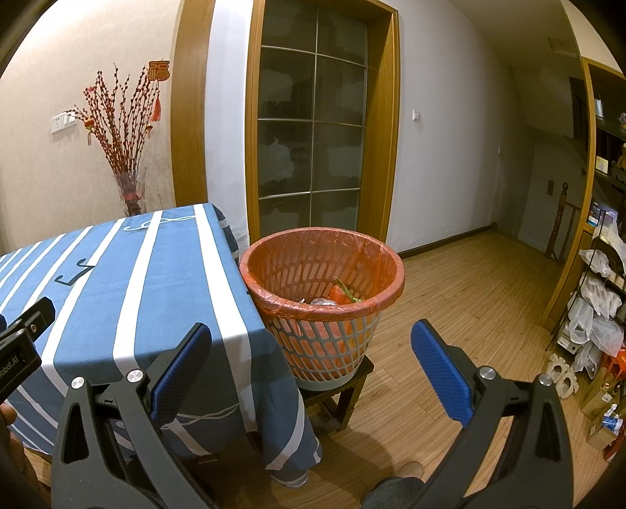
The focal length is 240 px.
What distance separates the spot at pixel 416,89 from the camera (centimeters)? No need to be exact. It's 138 centimeters away.
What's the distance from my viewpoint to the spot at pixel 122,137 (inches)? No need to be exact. That's 21 inches.
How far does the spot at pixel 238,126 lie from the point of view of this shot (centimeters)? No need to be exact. It's roughly 99 centimeters from the lens.
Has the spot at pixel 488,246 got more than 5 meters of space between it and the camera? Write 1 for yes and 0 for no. 0
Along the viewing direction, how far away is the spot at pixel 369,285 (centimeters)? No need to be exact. I'd say 50 centimeters.
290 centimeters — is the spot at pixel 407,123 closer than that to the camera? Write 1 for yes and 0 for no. 1
